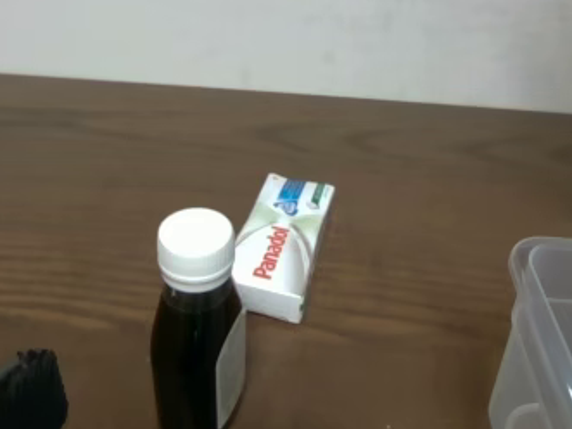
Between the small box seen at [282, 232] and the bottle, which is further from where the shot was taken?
The small box
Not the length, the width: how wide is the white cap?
About 0.029 metres
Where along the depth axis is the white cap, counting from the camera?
About 0.219 metres
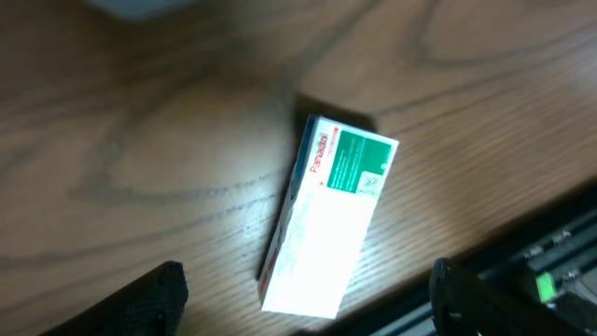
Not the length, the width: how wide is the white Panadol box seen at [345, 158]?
About 0.052 metres
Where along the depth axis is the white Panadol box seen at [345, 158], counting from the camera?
About 0.170 metres
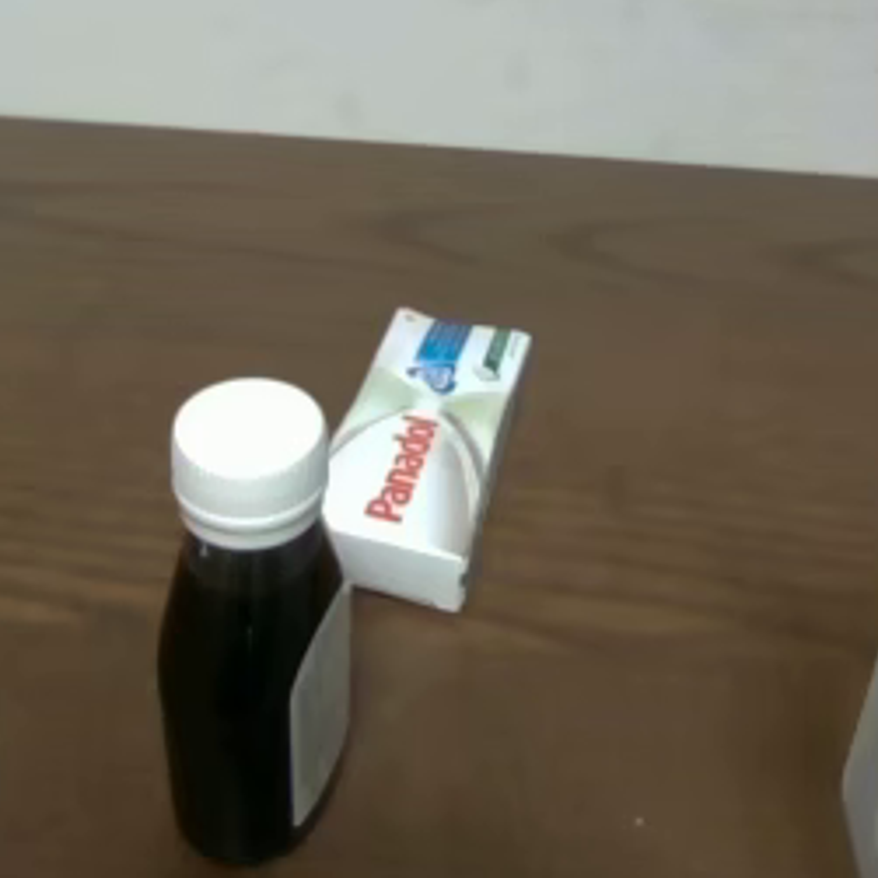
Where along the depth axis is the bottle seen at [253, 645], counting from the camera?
About 0.224 metres
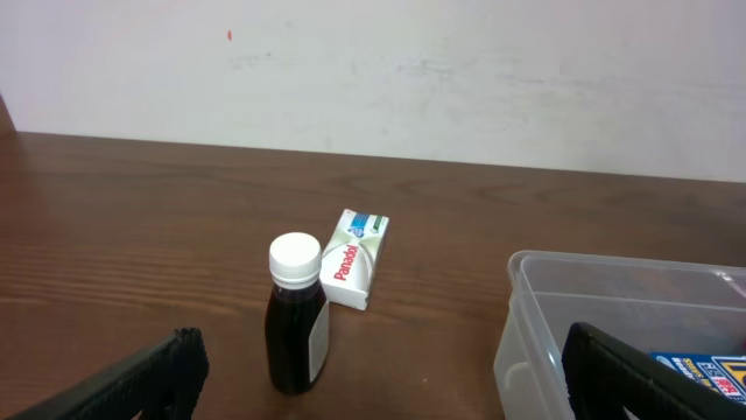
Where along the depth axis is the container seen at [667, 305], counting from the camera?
About 0.266 metres
